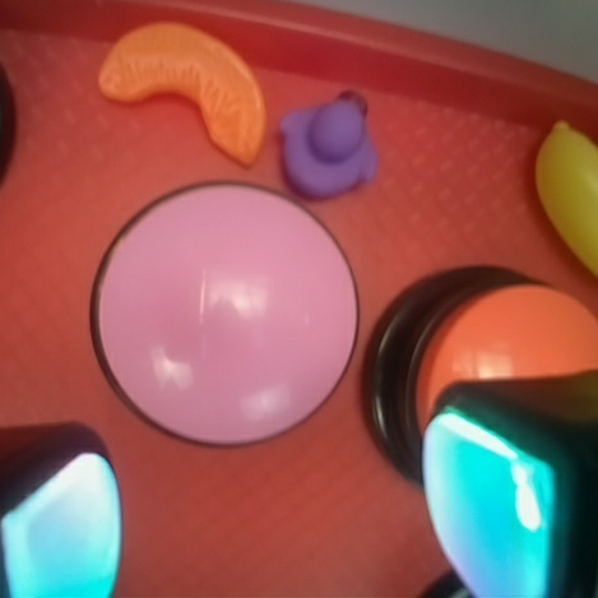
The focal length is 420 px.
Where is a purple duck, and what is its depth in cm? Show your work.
Location: (329, 154)
Edge pixels: (319, 106), (337, 193)
Span in the image = sqrt((337 - 319)**2 + (193 - 106)**2) = 89 px
Physical span ~ 2.8 cm
Depth = focal length * physical span / span in the image = 420 * 2.8 / 89 = 13.2 cm
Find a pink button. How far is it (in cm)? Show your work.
Location: (225, 311)
Edge pixels: (133, 221), (318, 405)
Span in the image = sqrt((318 - 133)**2 + (405 - 221)**2) = 261 px
Physical span ~ 7.2 cm
Depth = focal length * physical span / span in the image = 420 * 7.2 / 261 = 11.6 cm
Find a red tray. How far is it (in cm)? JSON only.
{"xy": [299, 514], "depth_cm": 14.9}
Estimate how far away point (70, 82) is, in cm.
14.1
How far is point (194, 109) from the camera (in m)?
0.147
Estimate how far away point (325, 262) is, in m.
0.120
